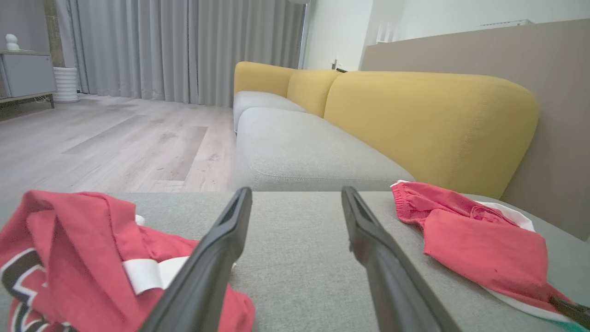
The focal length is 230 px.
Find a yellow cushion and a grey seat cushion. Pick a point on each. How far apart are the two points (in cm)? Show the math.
Yellow cushion: at (449, 122), depth ≈ 69.4 cm
Grey seat cushion: at (300, 155), depth ≈ 66.9 cm
Gap in the image plane ≈ 48.0 cm
Depth gap = 69.4 - 66.9 = 2.5 cm
Straight-line distance = sqrt(gap in the image plane^2 + depth gap^2) = sqrt(48.0^2 + 2.5^2) = 48.1 cm
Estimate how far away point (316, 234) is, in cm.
30.2
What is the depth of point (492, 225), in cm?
26.8
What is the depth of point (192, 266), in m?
0.064
